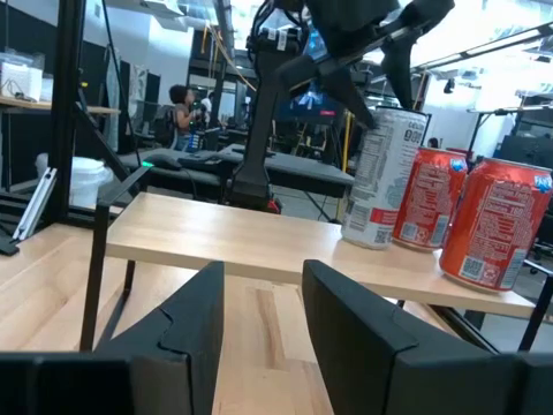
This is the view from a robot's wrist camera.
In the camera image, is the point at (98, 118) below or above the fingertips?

above

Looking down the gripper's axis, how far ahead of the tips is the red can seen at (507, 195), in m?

0.207 meters

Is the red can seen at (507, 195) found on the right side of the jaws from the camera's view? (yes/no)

yes

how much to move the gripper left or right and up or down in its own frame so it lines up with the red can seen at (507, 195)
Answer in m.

0.225 meters right and 0.045 meters down

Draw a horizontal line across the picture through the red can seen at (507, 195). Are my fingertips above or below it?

below

